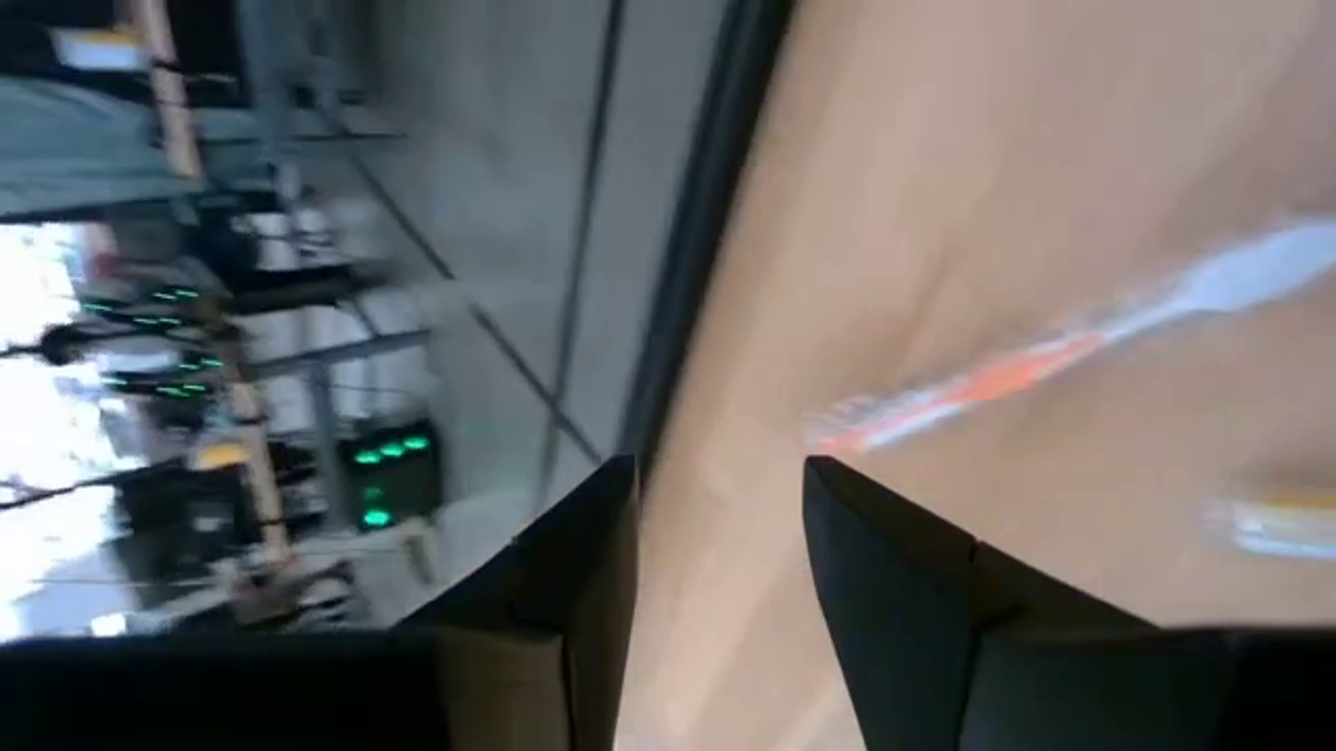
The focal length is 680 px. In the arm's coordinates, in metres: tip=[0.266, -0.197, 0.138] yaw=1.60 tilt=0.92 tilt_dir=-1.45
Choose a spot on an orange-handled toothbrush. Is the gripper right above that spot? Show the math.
Orange-handled toothbrush: at (1044, 366)
Where the gripper would land: (1117, 302)
Gap right in the image ≈ -0.015 m
Gap up in the image ≈ -0.025 m
Image right, in the arm's axes = (cos(yaw), sin(yaw)) = (cos(1.60), sin(1.60)) = (-0.029, 1.000)
Image up, in the arm's axes = (-sin(yaw), cos(yaw)) = (-1.000, -0.029)
Move = gap right * image right + gap up * image up = -0.015 * (-0.029, 1.000) + (-0.025) * (-1.000, -0.029) = (0.025, -0.014) m
Target = tip + move = (0.266, -0.197) + (0.025, -0.014) = (0.291, -0.211) m
Distance to move = sqrt(0.025^2 + (-0.014)^2) = 0.029 m
Lined up (within 0.02 m)? 0.029 >= 0.02, so no
